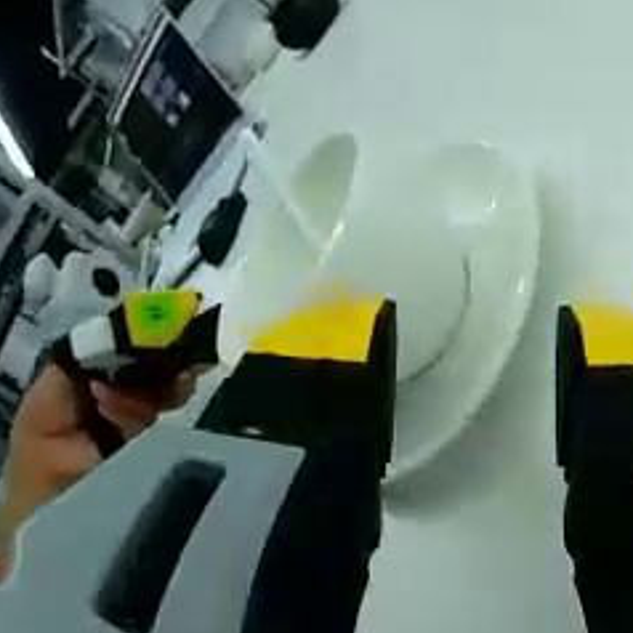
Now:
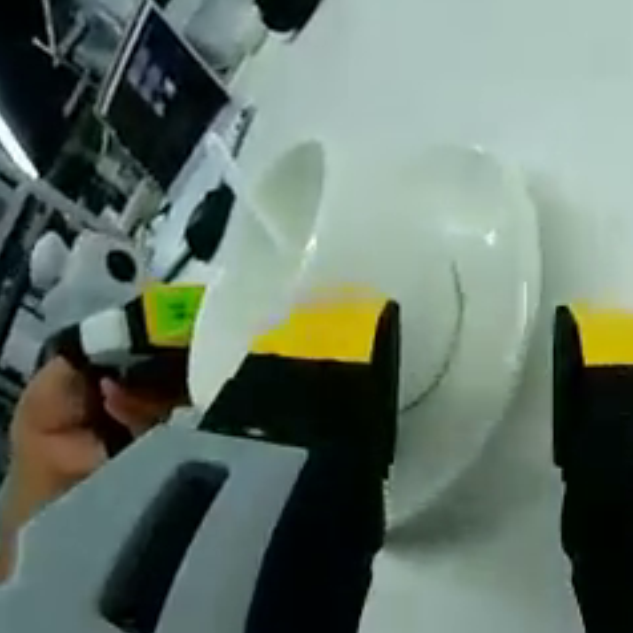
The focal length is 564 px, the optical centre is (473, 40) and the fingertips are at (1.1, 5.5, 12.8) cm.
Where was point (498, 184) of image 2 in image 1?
[508, 187]
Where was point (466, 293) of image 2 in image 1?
[473, 287]
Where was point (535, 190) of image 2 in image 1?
[543, 195]
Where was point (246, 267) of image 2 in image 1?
[274, 256]
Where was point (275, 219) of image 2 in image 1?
[306, 208]
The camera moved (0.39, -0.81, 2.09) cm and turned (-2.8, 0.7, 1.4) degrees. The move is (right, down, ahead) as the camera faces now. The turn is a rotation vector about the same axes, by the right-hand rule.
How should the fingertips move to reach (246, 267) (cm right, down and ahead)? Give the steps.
Same point in image 1: (274, 256)
Lens distortion: too large to triangulate
Estimated depth ~ 17.8 cm
Right of the camera ~ -8.2 cm
Down from the camera ~ 8.1 cm
Offset = (right, down, depth) - fingertips = (-8.2, 8.1, 17.8) - (1.1, 5.5, 12.8) = (-9.3, 2.6, 5.0) cm
Would the fingertips close on that exact spot? no
